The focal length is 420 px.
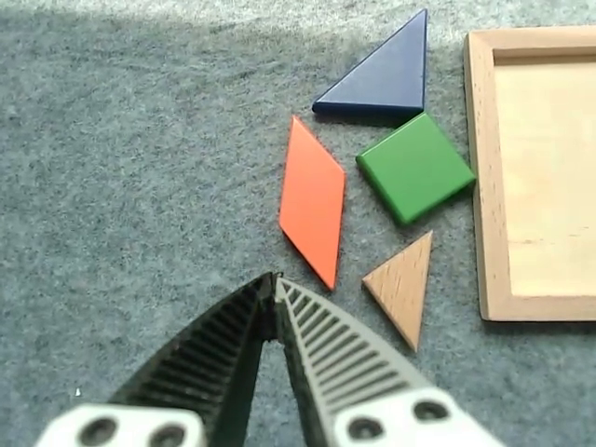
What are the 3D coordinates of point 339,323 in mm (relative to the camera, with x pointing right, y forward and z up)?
(10, 104, -25)

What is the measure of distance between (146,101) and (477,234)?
0.517ft

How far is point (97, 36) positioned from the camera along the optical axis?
20.3 centimetres

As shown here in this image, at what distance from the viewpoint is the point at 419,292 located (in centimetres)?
16.5

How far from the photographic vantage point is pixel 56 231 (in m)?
0.19

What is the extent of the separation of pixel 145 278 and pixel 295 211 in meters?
0.07

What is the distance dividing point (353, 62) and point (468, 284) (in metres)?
0.11

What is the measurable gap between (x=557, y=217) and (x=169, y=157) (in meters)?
0.17

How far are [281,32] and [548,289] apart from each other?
0.524ft

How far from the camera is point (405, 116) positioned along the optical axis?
0.591 ft

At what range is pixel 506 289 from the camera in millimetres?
163

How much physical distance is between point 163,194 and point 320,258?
0.08 metres

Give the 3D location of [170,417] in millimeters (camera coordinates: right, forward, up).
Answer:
(-22, 72, -33)

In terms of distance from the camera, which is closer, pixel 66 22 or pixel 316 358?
pixel 316 358

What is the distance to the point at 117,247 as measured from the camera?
186mm

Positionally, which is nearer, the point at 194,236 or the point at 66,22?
the point at 194,236

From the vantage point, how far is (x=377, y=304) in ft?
0.57

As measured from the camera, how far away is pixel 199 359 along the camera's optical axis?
0.09 metres

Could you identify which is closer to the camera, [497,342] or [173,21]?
[497,342]

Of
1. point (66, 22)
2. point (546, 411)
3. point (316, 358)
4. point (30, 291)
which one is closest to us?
point (316, 358)

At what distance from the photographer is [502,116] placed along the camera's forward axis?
17.8 cm

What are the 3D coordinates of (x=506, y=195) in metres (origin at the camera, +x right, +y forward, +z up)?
(0.086, 0.174, 0.012)

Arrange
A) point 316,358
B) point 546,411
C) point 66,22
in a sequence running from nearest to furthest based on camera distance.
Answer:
point 316,358 → point 546,411 → point 66,22
